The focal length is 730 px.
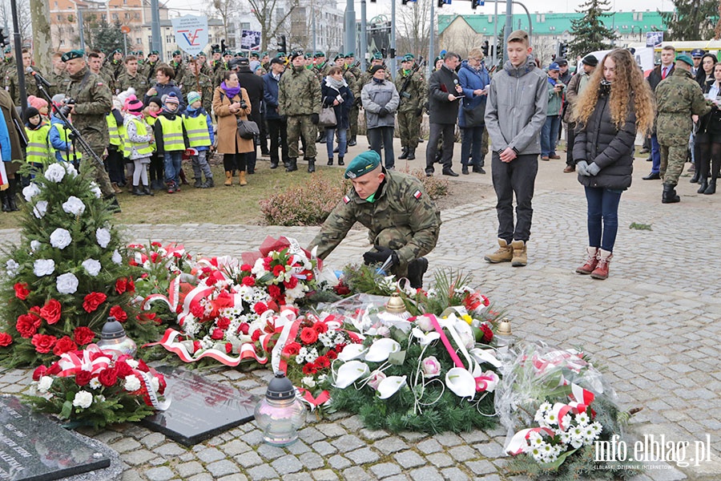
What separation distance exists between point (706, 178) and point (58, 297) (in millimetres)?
10780

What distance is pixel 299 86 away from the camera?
1335 centimetres

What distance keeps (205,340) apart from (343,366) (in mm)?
1265

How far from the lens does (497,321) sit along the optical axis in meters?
5.02

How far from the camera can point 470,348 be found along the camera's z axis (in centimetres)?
434

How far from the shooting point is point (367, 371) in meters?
4.26

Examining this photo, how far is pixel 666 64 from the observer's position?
44.3 feet

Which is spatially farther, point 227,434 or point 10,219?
point 10,219

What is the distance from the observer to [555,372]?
3908mm

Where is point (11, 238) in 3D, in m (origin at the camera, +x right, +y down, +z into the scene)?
(-4.22, -0.02, 8.87)

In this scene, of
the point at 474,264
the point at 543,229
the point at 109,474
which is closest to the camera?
the point at 109,474

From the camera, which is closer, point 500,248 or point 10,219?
point 500,248

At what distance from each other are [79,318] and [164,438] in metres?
1.44

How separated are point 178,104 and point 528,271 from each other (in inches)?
280

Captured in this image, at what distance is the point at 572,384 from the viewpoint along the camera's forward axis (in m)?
3.79

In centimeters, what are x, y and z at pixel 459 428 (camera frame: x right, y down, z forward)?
(54, 103, 400)

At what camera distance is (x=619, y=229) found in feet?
30.5

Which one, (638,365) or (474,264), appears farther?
(474,264)

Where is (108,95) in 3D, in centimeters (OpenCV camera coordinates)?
(-368, -211, 1069)

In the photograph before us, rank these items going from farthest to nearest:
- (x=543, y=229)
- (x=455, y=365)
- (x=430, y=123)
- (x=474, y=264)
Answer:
1. (x=430, y=123)
2. (x=543, y=229)
3. (x=474, y=264)
4. (x=455, y=365)

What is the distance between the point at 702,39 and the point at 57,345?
164 ft

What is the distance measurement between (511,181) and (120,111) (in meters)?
7.16

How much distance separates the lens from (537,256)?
800cm
